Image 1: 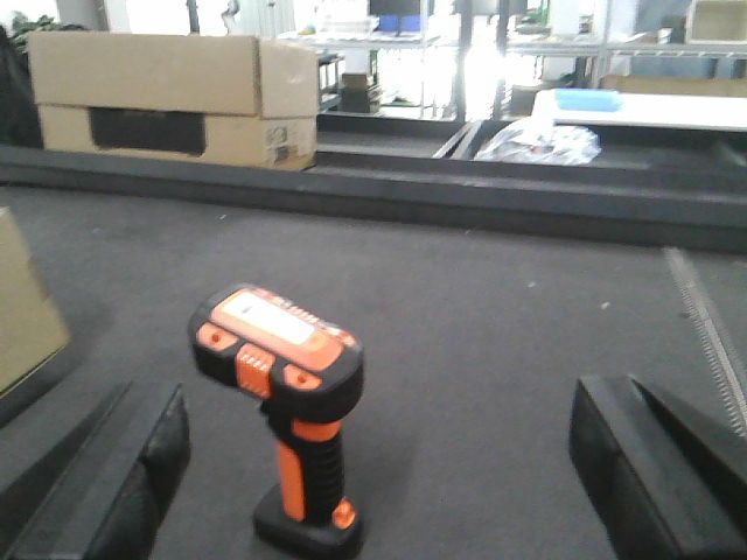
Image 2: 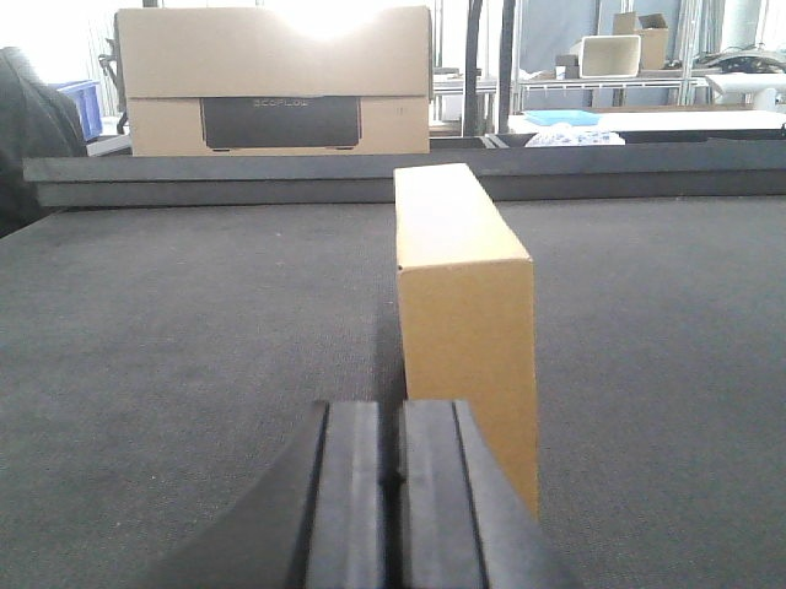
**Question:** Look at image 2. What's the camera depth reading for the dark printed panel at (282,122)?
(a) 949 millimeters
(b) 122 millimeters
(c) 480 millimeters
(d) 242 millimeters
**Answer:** (a) 949 millimeters

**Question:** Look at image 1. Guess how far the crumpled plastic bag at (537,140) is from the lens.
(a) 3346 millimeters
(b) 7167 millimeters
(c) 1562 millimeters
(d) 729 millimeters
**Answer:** (c) 1562 millimeters

